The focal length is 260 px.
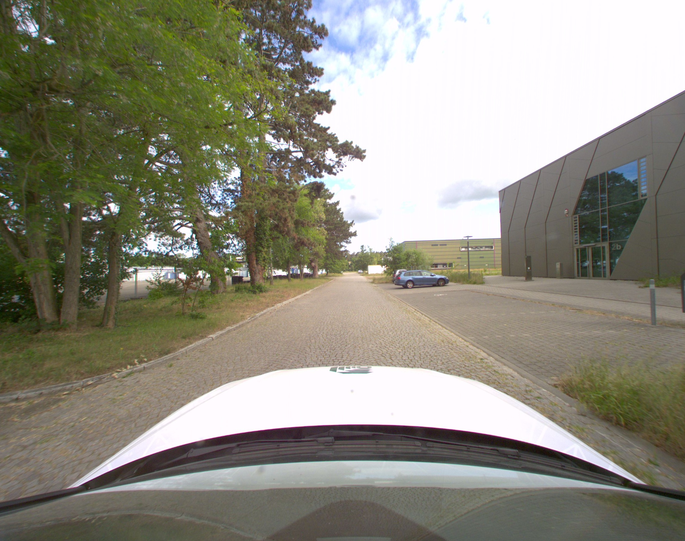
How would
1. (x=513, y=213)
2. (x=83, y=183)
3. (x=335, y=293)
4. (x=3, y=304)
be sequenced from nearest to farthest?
(x=83, y=183) → (x=3, y=304) → (x=335, y=293) → (x=513, y=213)

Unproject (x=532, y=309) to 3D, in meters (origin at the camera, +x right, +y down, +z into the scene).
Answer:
(6.42, 1.40, 8.87)

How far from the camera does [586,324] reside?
6.59 metres

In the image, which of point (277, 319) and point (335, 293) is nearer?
point (277, 319)

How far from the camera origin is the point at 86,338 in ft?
19.1

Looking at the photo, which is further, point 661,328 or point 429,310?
point 429,310

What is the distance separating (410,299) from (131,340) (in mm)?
11879

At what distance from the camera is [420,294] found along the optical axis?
16.0 m

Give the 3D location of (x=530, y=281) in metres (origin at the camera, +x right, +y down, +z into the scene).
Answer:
(14.47, 0.98, 20.22)

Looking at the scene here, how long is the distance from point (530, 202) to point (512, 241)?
4660 millimetres

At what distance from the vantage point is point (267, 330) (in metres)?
7.08

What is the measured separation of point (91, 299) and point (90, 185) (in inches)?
254

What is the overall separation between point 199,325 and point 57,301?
323 cm

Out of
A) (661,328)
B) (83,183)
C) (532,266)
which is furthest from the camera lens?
(532,266)

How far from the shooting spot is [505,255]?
29.3m

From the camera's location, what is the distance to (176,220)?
18.8 ft

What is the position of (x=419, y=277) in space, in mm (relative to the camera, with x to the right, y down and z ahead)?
(5961, 671, 21085)

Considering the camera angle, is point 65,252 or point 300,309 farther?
point 300,309

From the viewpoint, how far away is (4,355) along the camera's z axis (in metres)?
4.58

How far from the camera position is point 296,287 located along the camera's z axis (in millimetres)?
19845

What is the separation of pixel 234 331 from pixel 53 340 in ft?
11.9

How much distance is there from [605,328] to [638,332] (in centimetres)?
54

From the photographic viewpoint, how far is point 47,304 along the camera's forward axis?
7.00m
